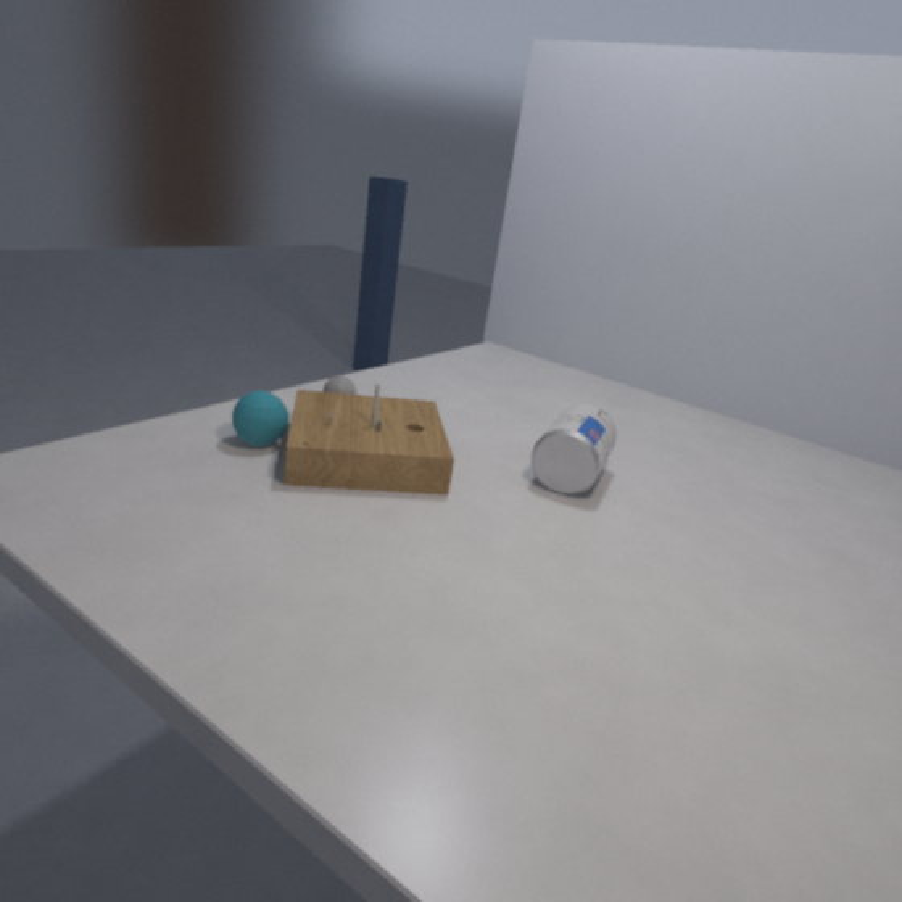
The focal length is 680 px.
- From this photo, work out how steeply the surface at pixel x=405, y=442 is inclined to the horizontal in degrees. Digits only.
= 0
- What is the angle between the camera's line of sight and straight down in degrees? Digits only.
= 67
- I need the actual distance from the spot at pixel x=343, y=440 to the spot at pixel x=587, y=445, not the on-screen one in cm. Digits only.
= 24.8
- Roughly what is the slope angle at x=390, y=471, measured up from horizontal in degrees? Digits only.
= 90
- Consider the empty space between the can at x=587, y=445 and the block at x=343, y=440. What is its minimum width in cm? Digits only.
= 9.1
